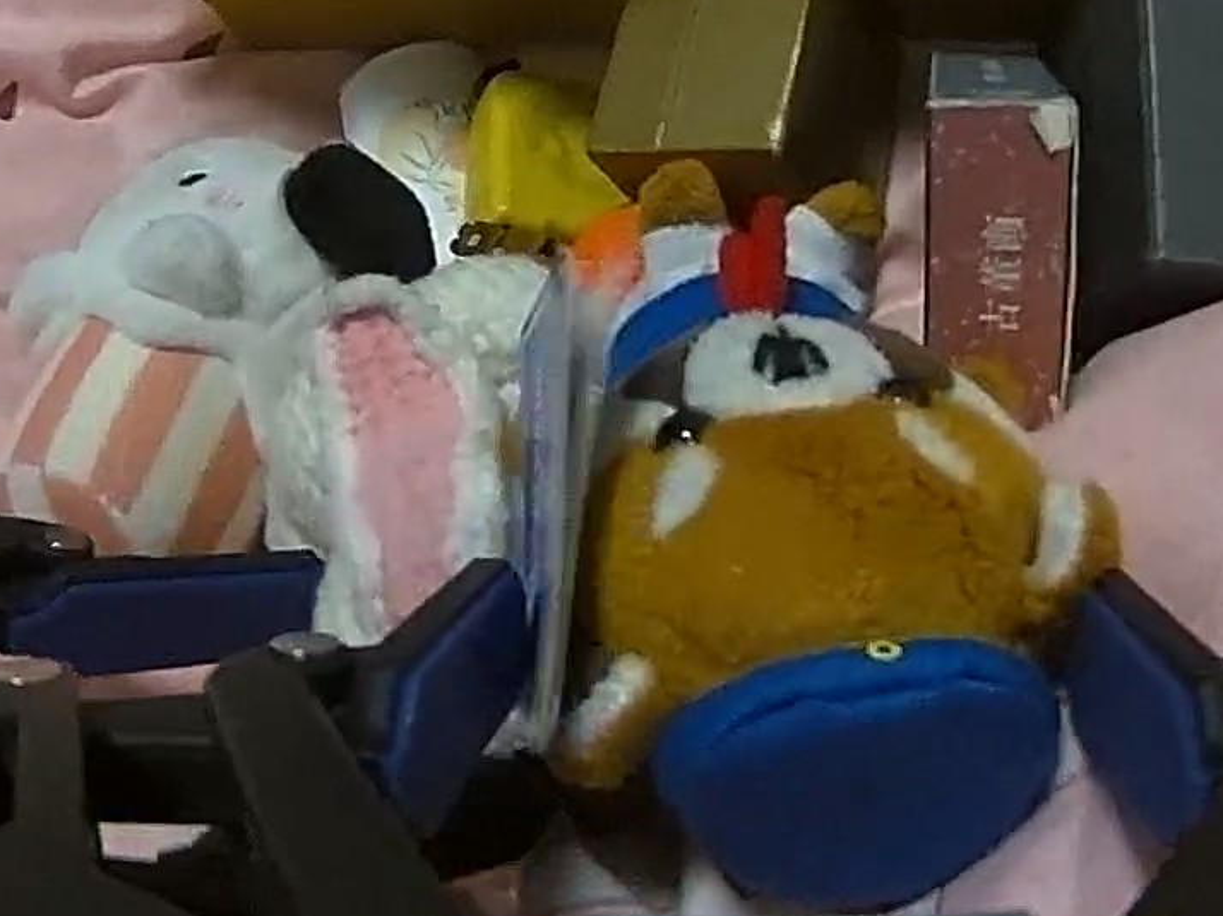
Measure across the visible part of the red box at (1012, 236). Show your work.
Physical size ≈ 2.4 cm
Edges: (922, 236), (1073, 236)
Size in pixels = 1073 − 922 = 151 px
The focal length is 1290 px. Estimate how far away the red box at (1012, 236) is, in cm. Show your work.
Depth = focal length × physical size / size in pixels = 1290 × 2.4 / 151 = 20.5 cm
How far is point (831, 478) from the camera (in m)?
0.14
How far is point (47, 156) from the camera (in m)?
0.30
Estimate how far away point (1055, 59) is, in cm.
27.0
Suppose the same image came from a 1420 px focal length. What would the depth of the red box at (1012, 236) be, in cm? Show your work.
Depth = focal length × physical size / size in pixels = 1420 × 2.4 / 151 = 22.6 cm
